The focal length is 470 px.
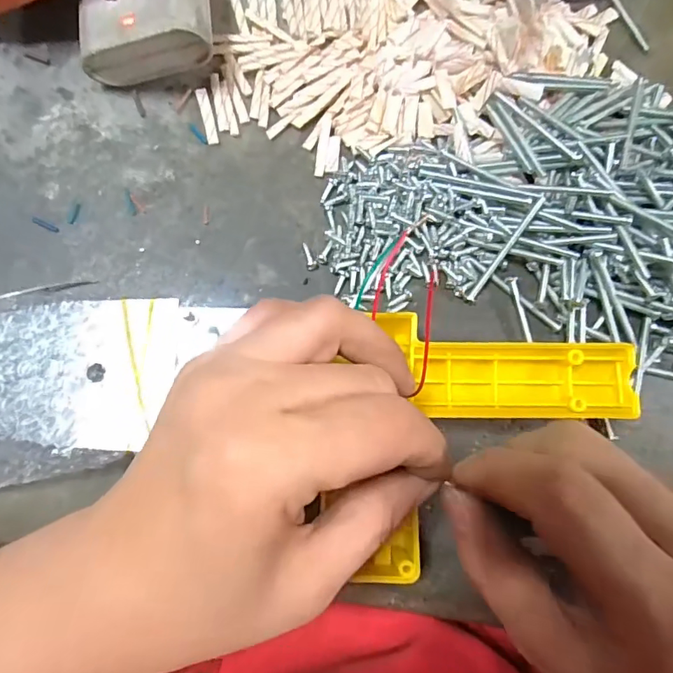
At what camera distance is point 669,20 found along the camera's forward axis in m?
0.283

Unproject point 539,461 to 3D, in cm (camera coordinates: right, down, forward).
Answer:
(5.7, 3.5, 13.2)

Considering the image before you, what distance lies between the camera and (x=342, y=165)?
249mm

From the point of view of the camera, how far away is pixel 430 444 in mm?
134

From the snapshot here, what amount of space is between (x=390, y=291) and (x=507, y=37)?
148 mm

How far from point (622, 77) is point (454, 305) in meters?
0.164

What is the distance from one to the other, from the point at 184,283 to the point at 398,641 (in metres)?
0.271

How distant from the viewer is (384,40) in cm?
25.3

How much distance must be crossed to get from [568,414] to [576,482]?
0.095 meters

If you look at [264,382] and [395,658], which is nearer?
[264,382]

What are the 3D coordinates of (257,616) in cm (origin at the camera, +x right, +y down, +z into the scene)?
(-2.0, 7.2, 12.1)

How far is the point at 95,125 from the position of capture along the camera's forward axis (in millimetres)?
239

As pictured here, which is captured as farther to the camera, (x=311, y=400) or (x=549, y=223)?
(x=549, y=223)

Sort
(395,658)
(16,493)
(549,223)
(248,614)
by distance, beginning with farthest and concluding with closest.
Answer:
(395,658)
(549,223)
(16,493)
(248,614)

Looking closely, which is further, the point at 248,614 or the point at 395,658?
the point at 395,658

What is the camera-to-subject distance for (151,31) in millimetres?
210

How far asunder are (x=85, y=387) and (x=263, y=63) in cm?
18.3

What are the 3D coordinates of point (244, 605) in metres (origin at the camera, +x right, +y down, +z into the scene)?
(-0.023, 0.068, 0.119)

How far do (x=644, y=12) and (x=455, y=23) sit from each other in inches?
4.74

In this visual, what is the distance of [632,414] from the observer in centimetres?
20.9

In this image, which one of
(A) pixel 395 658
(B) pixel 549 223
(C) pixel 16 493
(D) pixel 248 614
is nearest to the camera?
(D) pixel 248 614

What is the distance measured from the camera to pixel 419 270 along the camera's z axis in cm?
24.6

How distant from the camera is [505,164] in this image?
249 mm
